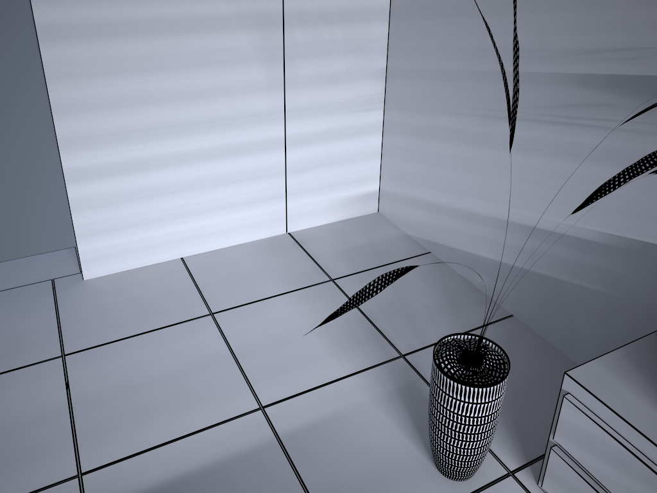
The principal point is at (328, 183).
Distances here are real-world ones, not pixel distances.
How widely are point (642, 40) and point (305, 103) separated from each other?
1596mm

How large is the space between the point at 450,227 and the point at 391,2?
3.93ft

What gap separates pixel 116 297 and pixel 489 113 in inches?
73.5

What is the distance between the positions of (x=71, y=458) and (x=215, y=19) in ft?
5.93

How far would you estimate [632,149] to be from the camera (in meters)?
1.87

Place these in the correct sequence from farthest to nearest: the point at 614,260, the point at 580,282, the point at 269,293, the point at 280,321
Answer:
the point at 269,293 → the point at 280,321 → the point at 580,282 → the point at 614,260

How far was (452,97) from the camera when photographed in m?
2.63

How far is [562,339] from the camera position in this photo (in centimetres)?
229

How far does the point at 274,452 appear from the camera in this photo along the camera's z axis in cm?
184

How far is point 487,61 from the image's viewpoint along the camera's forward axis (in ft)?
7.83

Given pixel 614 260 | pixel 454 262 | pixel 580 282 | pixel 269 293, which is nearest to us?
pixel 614 260

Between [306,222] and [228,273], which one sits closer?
[228,273]

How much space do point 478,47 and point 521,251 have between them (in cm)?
89

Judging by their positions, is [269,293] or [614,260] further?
[269,293]

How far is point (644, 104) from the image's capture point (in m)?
1.80

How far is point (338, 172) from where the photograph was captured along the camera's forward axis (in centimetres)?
319

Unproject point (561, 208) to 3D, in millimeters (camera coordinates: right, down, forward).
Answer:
(897, 95, 2175)

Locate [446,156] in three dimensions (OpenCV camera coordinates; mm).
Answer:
(575, -129, 2748)

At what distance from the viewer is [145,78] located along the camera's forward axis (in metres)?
2.51

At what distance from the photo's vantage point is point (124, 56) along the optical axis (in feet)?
7.98

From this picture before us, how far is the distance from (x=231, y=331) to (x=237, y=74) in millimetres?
1184

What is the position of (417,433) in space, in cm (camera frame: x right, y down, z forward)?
(30, 85, 192)

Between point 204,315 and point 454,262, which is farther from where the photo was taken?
point 454,262
